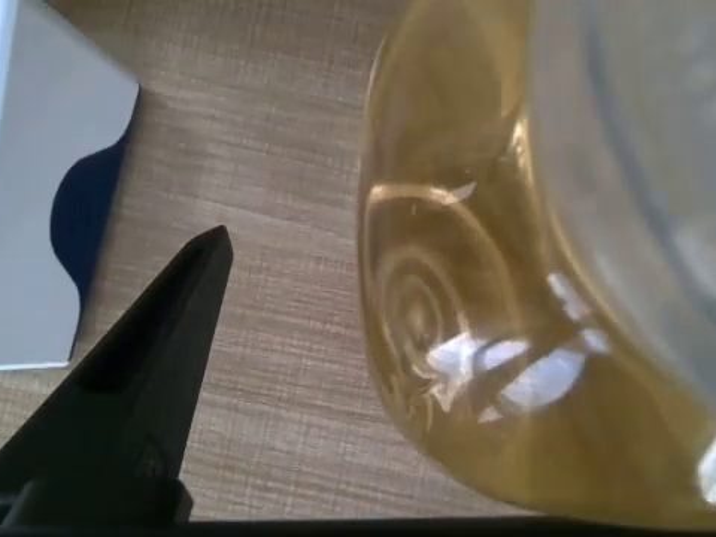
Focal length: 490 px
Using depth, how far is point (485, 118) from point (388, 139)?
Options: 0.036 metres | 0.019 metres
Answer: 0.036 metres
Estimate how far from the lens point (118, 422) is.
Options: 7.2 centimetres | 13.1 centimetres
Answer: 7.2 centimetres
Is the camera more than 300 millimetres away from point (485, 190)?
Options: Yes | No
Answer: No
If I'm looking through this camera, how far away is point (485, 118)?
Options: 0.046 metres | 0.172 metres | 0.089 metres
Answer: 0.172 metres
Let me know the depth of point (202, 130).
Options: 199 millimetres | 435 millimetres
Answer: 199 millimetres
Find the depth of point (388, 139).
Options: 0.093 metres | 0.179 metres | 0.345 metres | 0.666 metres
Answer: 0.179 metres
